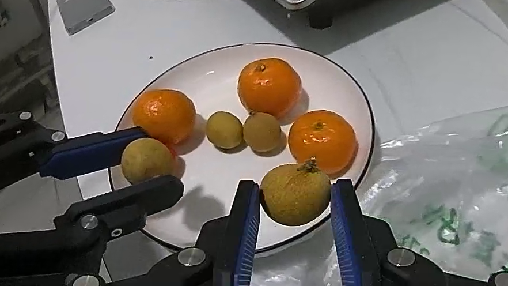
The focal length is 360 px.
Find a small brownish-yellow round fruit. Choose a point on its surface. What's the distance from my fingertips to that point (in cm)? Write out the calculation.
Where the fingertips would meet: at (296, 194), depth ≈ 12.9 cm
Small brownish-yellow round fruit: at (294, 191), depth ≈ 11.5 cm
Ahead = object depth − fingertip depth = 11.5 − 12.9 = -1.4 cm
Right of the fingertips ≈ -0.1 cm
Down from the fingertips ≈ -0.5 cm
Straight-line distance = √(ahead² + right² + down²) = √((-1.4)² + (-0.1)² + (-0.5)²) = 1.5 cm
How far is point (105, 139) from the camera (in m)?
0.157
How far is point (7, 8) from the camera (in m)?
1.160
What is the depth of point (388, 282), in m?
0.074
